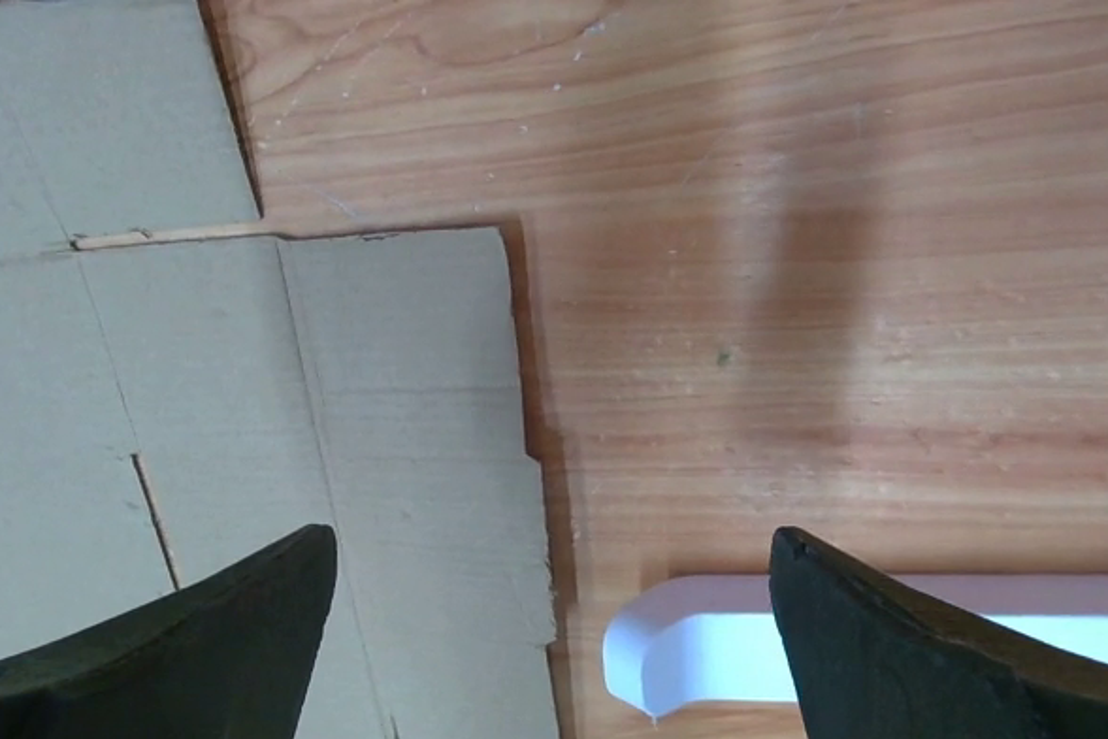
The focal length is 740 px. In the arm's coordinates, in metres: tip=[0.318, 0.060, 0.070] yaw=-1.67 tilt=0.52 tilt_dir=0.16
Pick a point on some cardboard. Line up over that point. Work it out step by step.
Cardboard: pixel (95, 117)
Where the gripper would land: (562, 445)
Error right in the image ~ -0.121 m
Error up in the image ~ 0.083 m
Image right, in the arm's axes = (cos(yaw), sin(yaw)) = (cos(-1.67), sin(-1.67)) = (-0.099, -0.995)
Image up, in the arm's axes = (-sin(yaw), cos(yaw)) = (0.995, -0.099)
Move = error right * image right + error up * image up = -0.121 * (-0.099, -0.995) + 0.083 * (0.995, -0.099) = (0.095, 0.112) m
Target = tip + move = (0.318, 0.060) + (0.095, 0.112) = (0.413, 0.172) m
Length of the move = sqrt(0.095**2 + 0.112**2) = 0.147 m
Lined up to begin with (within 0.02 m)? 0.147 >= 0.02, so no
